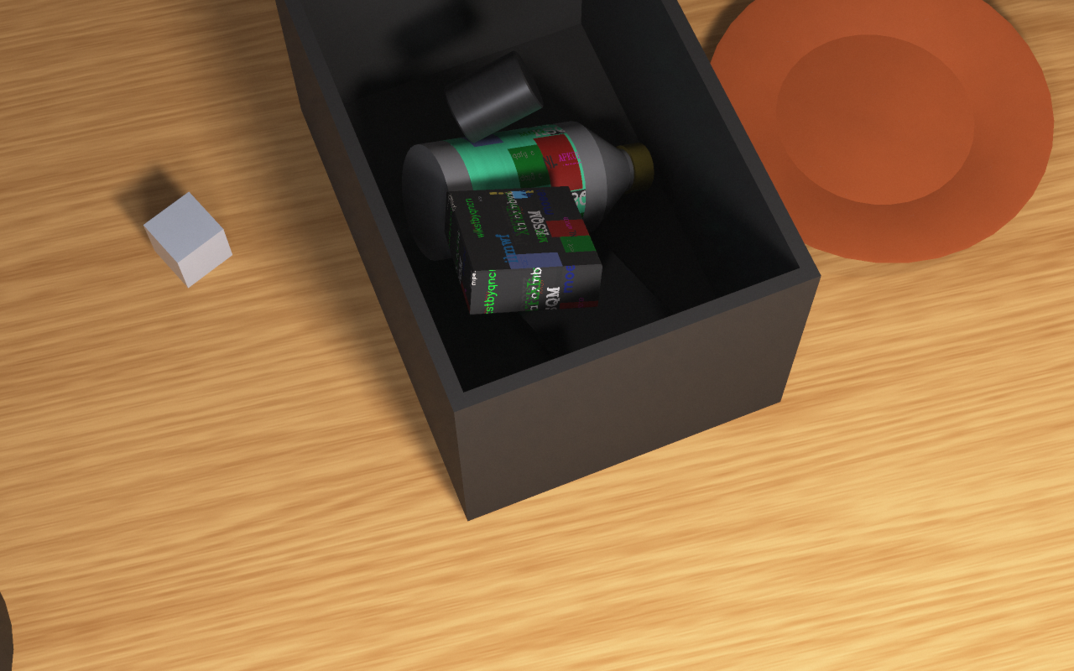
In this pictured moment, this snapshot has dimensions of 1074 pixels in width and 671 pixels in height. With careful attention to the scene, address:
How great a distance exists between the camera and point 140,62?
1.15 meters

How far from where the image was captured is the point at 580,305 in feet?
3.10

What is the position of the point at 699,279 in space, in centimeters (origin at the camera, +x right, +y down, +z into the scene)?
(10.0, -3.4, 108.2)

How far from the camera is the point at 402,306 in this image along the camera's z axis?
93.4 centimetres

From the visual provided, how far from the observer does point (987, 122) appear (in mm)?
1123

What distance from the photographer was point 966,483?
1030mm

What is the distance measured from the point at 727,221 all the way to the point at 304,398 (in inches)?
10.78

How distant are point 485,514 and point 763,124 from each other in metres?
0.31

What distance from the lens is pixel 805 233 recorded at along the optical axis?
3.546 ft

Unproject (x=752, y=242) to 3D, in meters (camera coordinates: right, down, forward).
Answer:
(0.118, -0.051, 0.963)

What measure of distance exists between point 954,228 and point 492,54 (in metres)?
0.32

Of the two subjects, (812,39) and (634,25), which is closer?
(634,25)

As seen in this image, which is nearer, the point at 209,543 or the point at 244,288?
the point at 209,543

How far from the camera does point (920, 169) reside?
111.2 centimetres

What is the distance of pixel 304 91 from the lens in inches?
41.41

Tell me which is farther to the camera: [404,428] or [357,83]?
[357,83]

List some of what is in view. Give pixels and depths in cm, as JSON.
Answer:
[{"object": "bottle", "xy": [518, 168], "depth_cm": 101.1}, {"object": "box", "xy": [521, 250], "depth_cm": 93.8}]

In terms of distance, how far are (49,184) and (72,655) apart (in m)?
0.31
